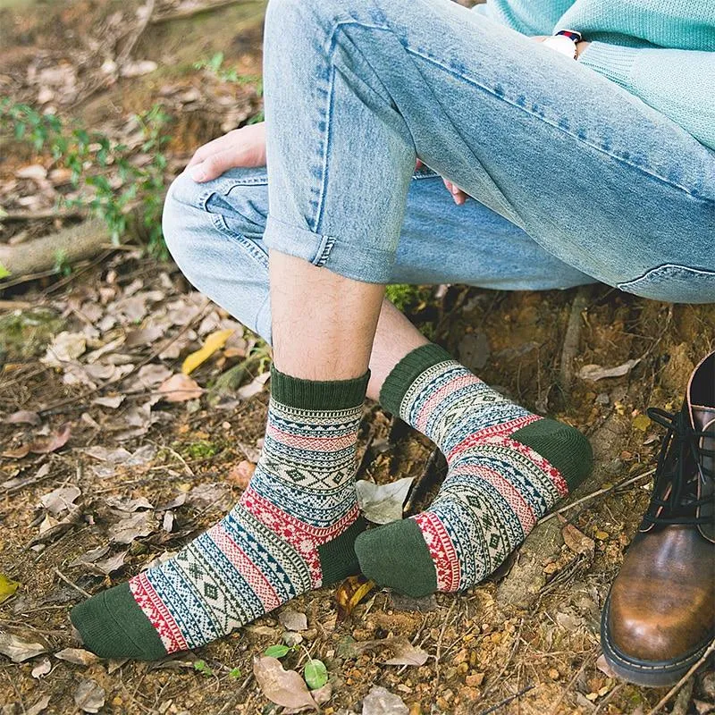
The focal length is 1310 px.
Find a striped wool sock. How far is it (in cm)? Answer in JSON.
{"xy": [253, 535], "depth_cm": 118.6}
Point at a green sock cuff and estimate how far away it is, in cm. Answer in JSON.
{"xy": [317, 391], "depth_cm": 111.3}
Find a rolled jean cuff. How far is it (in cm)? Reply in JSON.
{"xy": [330, 252], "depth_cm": 106.9}
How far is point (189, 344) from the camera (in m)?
1.764
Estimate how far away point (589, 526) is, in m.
1.226
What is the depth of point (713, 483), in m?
1.082
